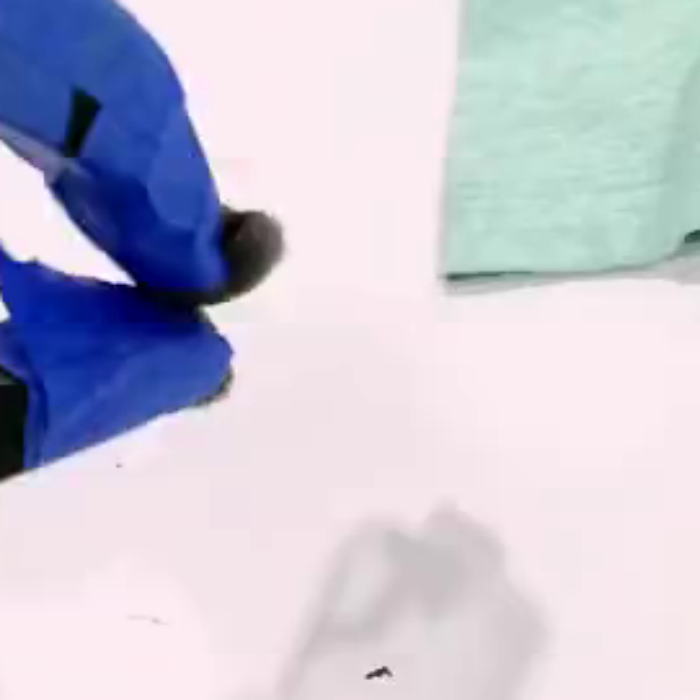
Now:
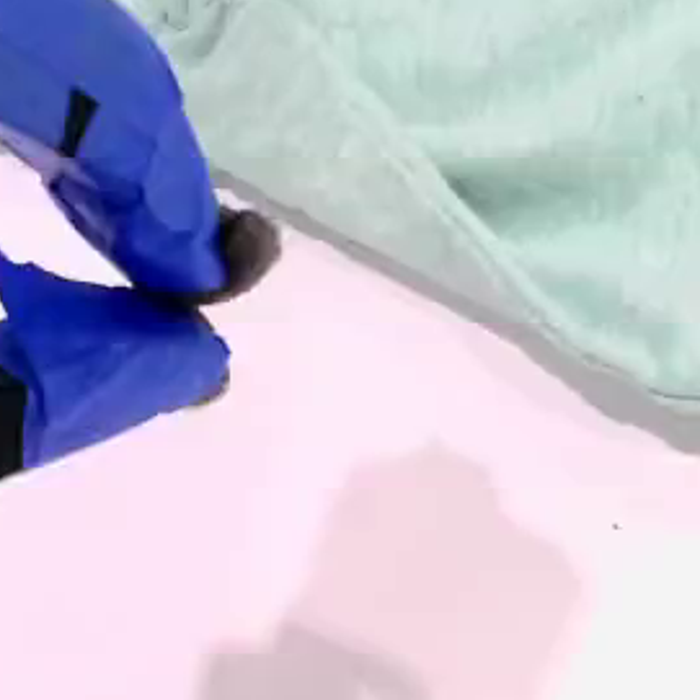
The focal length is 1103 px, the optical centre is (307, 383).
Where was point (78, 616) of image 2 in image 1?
[675, 503]
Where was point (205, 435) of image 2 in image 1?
out of view
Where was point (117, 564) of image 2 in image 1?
out of view
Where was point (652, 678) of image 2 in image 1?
out of view
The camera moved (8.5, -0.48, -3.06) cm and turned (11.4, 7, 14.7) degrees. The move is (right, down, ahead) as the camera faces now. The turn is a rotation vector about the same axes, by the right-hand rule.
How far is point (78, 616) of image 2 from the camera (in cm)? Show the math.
Match in image 1: (675, 503)
Lens distortion: too large to triangulate
Depth ≈ 20.2 cm
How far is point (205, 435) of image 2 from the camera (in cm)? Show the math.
Match in image 1: out of view, so can't triangulate
Depth ≈ 19.5 cm
